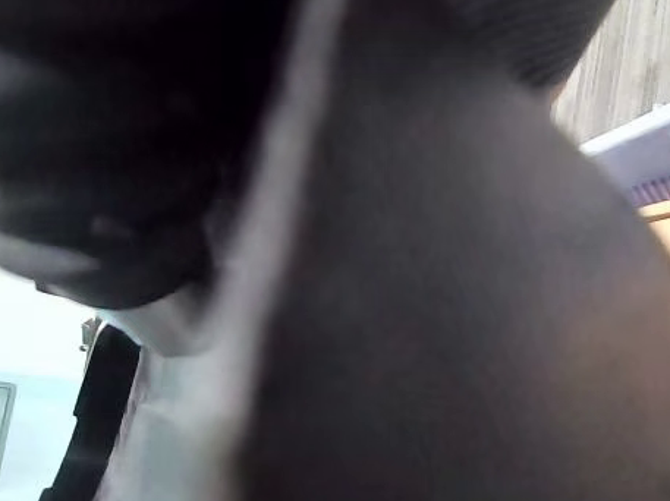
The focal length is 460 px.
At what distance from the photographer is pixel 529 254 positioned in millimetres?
88

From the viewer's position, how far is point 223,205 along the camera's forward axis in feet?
0.217

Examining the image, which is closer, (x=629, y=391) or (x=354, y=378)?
(x=354, y=378)

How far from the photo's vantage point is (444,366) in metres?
0.071

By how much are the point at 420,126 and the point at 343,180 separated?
0.049ft

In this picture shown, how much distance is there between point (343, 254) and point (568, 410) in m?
0.055

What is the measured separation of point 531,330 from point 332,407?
0.043 m

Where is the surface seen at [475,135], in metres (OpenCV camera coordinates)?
(0.023, -0.019, 0.077)

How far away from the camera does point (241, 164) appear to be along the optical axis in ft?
0.214

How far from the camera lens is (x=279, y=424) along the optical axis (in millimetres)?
63

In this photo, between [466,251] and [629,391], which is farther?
[629,391]

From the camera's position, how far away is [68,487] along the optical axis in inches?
4.56

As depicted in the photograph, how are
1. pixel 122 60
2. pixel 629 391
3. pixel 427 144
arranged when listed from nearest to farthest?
pixel 122 60 < pixel 427 144 < pixel 629 391

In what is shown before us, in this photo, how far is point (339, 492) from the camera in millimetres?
61

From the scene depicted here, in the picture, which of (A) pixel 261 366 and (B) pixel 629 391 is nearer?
(A) pixel 261 366

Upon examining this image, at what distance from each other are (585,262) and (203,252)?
7.8 centimetres

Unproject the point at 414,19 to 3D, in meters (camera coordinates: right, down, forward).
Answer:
(0.011, -0.031, 0.066)

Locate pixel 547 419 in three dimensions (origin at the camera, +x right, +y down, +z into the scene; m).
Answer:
(0.039, 0.031, 0.082)

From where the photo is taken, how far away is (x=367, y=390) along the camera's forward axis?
0.066 metres

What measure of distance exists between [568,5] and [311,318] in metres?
0.059

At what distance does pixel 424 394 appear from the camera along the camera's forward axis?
0.225 feet

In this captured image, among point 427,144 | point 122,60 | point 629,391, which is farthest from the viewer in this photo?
point 629,391

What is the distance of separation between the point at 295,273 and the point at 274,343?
0.035 ft
